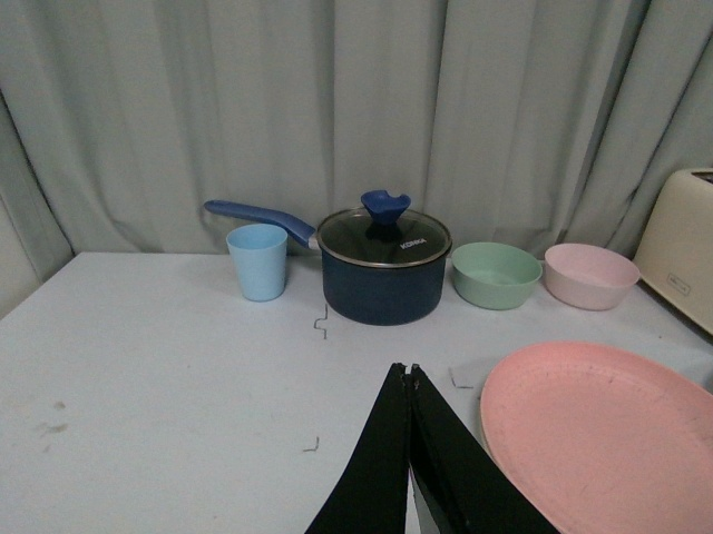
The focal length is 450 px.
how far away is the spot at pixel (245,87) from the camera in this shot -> ~0.526 meters
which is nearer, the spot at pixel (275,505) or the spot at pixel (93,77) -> The spot at pixel (275,505)
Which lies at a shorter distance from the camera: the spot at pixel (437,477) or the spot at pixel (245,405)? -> The spot at pixel (437,477)
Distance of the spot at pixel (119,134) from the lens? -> ~0.568 meters
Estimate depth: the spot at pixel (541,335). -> ~0.539 meters
